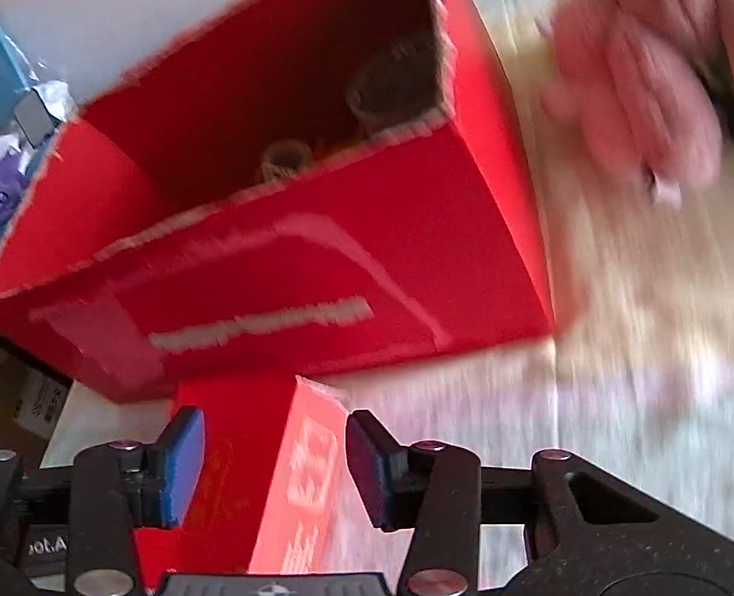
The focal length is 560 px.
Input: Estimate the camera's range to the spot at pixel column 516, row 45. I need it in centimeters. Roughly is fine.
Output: approximately 36 centimeters
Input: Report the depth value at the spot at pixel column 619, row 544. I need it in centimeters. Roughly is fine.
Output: approximately 6 centimeters
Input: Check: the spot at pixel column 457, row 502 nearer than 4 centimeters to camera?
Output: no
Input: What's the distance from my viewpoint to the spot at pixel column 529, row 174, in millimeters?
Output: approximately 287 millimeters
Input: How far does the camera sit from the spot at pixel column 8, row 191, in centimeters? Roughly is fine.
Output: approximately 77 centimeters
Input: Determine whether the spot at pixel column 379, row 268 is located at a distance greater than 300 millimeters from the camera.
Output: no
